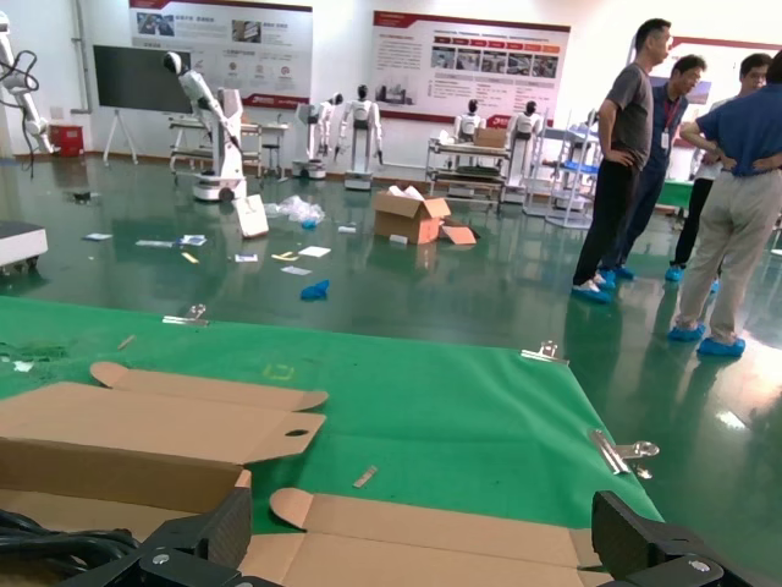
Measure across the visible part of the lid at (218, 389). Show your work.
Actual size ≈ 29.7 cm
Opposite edges: (91, 372), (320, 404)
Apparent size = √((320 − 91)² + (404 − 372)²) = 231 px
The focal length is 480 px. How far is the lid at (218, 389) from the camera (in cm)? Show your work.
Depth = focal length × actual size / apparent size = 480 × 29.7 / 231 = 61.7 cm
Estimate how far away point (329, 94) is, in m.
6.260
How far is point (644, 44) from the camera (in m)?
2.756
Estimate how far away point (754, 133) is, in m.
2.159
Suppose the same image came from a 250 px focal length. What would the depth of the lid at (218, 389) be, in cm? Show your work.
Depth = focal length × actual size / apparent size = 250 × 29.7 / 231 = 32.1 cm
